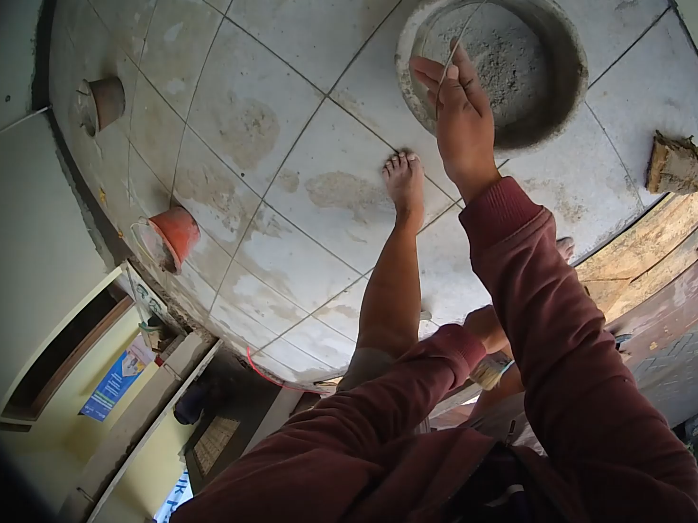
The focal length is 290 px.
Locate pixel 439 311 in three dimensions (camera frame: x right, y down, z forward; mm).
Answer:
(305, 179, 958)

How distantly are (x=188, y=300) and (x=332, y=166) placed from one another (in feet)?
4.791

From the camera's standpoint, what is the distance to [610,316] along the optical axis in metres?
0.757

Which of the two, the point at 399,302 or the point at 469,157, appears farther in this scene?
the point at 399,302

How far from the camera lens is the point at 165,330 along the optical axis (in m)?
2.079

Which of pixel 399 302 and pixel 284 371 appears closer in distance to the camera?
pixel 399 302

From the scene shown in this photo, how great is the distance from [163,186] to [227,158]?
49.6cm

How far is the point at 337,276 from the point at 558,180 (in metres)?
0.727

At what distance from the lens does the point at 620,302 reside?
700 mm

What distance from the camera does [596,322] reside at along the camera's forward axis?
0.592 ft

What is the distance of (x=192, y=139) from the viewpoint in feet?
2.667

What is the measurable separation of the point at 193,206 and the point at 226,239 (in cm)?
19.6

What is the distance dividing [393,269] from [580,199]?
0.496 meters

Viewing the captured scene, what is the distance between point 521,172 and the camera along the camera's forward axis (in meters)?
0.547

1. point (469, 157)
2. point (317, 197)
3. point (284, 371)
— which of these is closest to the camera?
point (469, 157)

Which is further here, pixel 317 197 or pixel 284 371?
pixel 284 371

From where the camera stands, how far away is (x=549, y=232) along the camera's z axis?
0.730 ft

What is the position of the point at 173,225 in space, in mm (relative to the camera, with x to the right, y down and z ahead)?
(-691, -109, 987)

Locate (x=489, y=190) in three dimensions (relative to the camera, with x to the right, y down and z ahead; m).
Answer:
(0.115, -0.056, 0.213)

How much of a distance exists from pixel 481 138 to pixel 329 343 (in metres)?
1.241

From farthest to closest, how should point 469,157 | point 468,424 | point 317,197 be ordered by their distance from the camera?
point 317,197 > point 468,424 > point 469,157

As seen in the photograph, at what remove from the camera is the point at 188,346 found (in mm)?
1737

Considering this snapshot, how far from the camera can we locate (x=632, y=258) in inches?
22.46
